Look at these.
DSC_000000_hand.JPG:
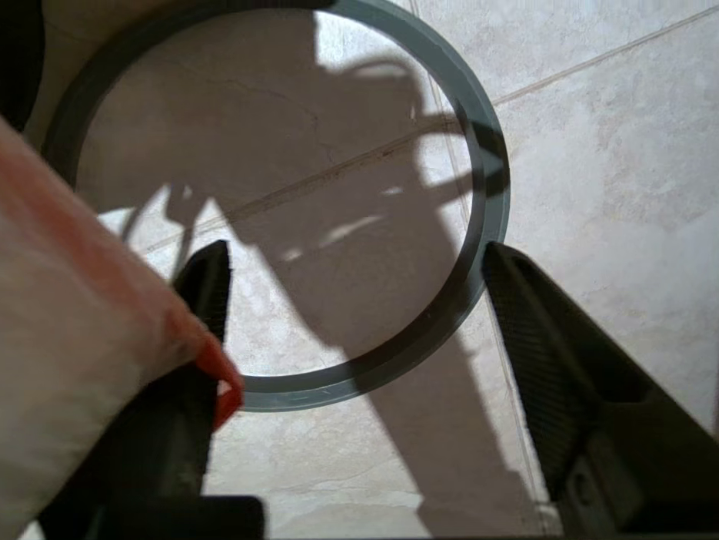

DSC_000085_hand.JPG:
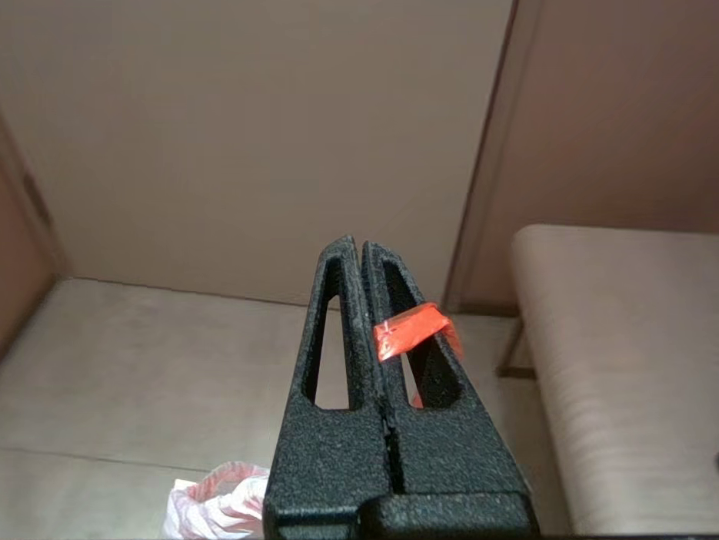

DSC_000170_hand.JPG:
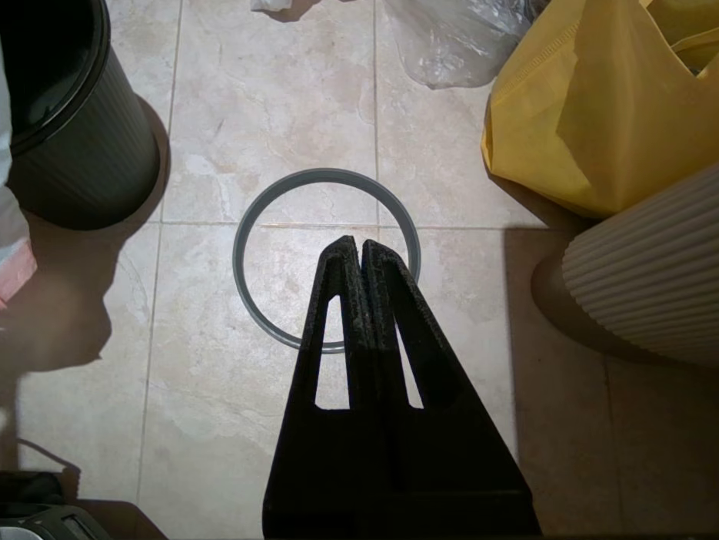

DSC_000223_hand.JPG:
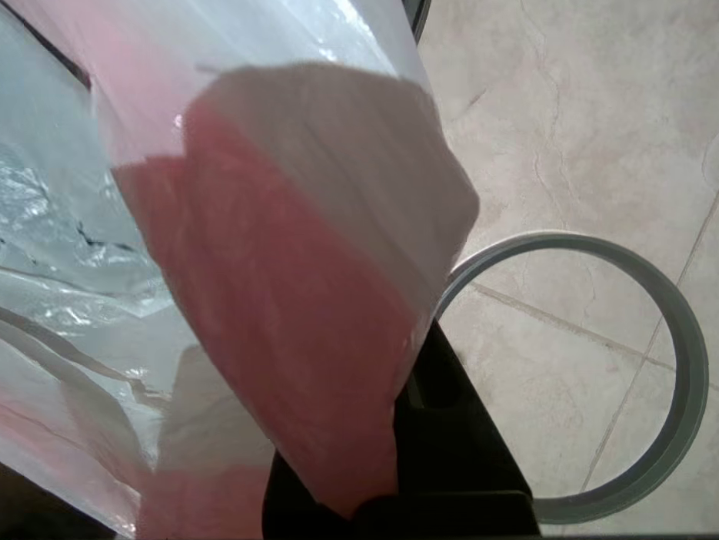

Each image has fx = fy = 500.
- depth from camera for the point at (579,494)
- About 45.9 cm.
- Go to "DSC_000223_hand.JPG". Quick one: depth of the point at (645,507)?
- About 46.2 cm.
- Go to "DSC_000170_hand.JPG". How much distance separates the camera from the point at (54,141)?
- About 44.0 cm.
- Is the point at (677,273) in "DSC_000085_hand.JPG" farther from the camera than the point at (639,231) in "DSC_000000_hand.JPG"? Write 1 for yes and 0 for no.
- 1
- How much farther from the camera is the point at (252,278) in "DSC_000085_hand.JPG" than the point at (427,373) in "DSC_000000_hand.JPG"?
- 86.4 cm.
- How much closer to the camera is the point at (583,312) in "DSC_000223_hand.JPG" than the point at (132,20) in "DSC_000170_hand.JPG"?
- 27.7 cm.
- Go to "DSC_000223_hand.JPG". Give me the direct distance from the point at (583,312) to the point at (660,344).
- About 7.4 cm.
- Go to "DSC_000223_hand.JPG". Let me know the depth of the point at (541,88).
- About 43.4 cm.
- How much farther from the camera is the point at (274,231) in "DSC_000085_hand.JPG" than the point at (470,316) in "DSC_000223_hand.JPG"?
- 68.4 cm.
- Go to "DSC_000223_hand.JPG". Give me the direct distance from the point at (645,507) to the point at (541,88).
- About 38.5 cm.
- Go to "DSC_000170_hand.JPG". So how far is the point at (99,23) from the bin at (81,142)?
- About 11.5 cm.
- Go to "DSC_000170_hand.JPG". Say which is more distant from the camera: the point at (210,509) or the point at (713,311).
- The point at (210,509).
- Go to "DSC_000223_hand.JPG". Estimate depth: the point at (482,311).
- About 44.6 cm.
